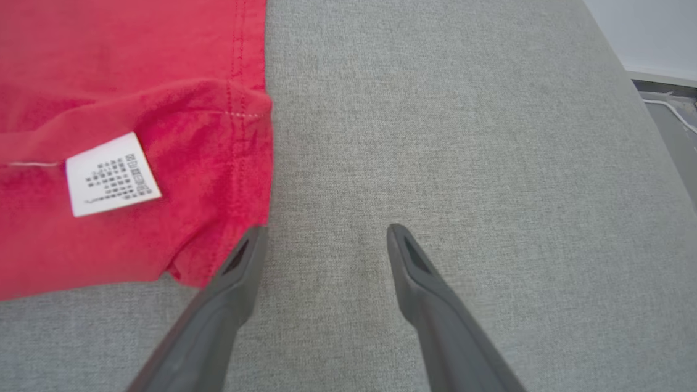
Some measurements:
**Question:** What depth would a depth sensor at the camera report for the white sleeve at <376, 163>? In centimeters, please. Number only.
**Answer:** White sleeve not visible

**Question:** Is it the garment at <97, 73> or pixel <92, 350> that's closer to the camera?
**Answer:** pixel <92, 350>

